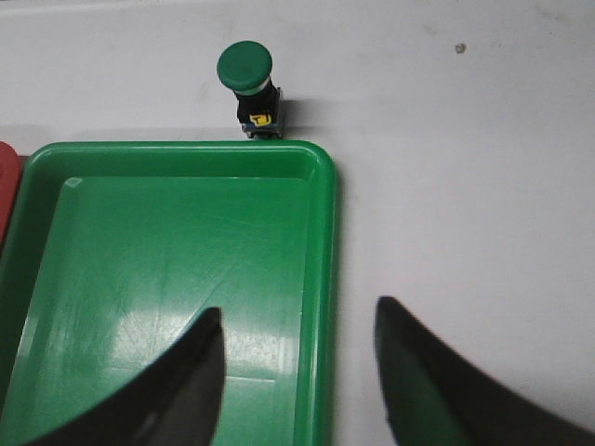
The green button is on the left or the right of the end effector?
The green button? left.
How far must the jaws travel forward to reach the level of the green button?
Approximately 227 millimetres.
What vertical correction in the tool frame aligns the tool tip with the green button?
I'd say 55 millimetres up.
